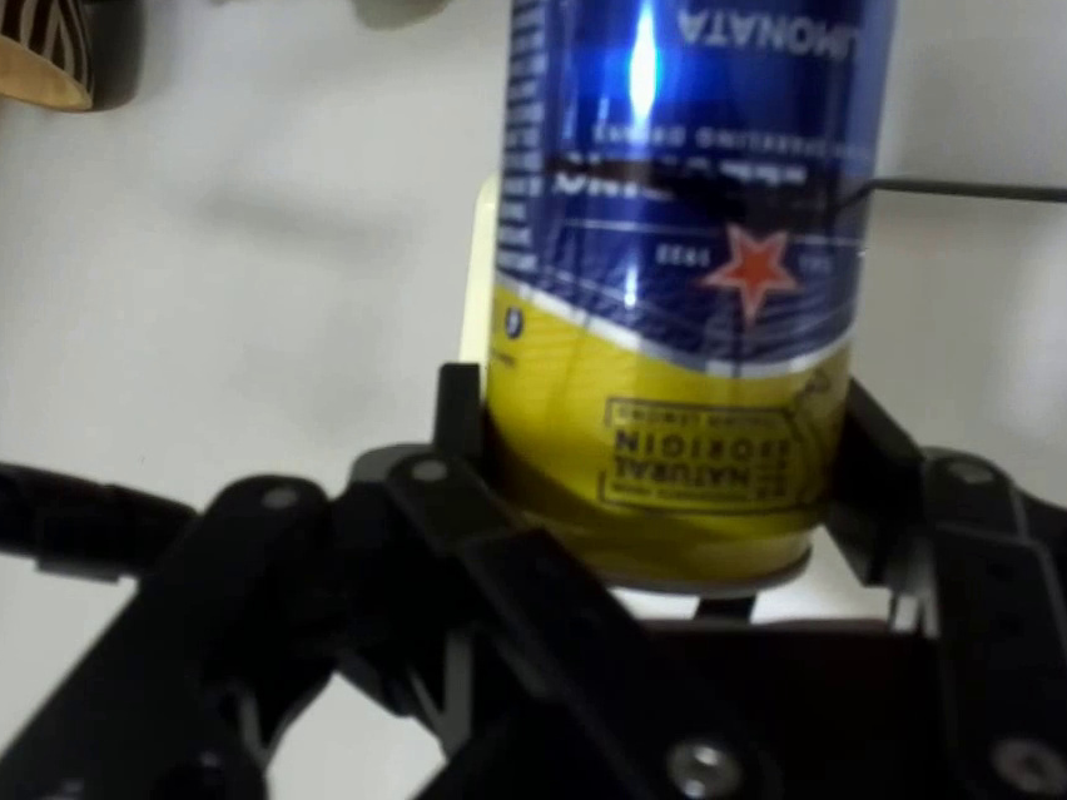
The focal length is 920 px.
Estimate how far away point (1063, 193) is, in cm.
31.8
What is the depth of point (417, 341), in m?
0.706
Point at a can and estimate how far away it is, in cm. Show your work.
Pixel: (704, 6)
Opposite edges: (499, 225), (860, 250)
Apparent size = √((860 - 499)² + (250 - 225)²) = 362 px
Physical size ≈ 5.3 cm
Depth = focal length × physical size / apparent size = 920 × 5.3 / 362 = 13.5 cm
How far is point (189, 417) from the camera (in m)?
0.851
